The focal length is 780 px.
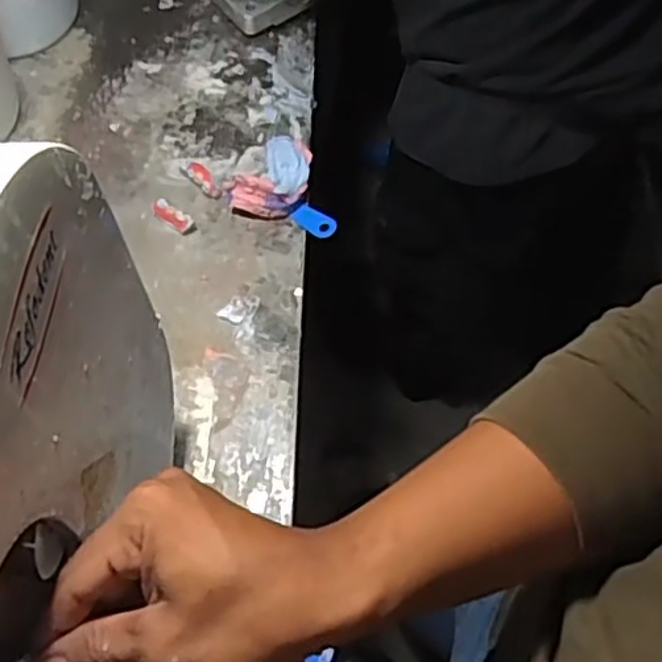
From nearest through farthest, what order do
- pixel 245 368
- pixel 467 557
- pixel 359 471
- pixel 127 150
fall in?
pixel 467 557
pixel 245 368
pixel 127 150
pixel 359 471

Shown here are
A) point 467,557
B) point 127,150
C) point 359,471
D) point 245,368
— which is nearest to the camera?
point 467,557

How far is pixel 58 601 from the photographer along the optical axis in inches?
13.23

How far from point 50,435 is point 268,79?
53.0 cm

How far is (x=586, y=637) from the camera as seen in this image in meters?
0.380

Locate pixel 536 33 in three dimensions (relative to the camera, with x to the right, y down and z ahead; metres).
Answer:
(0.177, -0.260, 0.679)

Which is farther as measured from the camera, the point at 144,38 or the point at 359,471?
the point at 359,471

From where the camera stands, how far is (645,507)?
1.250ft

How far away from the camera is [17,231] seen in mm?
273

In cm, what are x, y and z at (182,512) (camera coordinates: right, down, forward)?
(-6.3, 7.6, 33.2)

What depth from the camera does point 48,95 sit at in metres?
0.734

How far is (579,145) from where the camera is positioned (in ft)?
2.527

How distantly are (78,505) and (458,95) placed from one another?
21.17 inches

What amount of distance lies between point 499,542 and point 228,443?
0.951ft

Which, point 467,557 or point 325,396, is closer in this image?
point 467,557

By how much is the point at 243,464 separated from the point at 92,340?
0.837ft

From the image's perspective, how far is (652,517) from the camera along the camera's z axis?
1.255 ft

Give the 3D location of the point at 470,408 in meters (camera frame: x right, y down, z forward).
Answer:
(0.257, 0.141, 1.531)

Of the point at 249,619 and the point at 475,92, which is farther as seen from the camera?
the point at 475,92

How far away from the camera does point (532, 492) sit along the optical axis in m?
0.361

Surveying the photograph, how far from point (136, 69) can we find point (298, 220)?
247 millimetres

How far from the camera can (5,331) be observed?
0.270 m

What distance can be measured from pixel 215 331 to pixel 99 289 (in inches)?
10.71
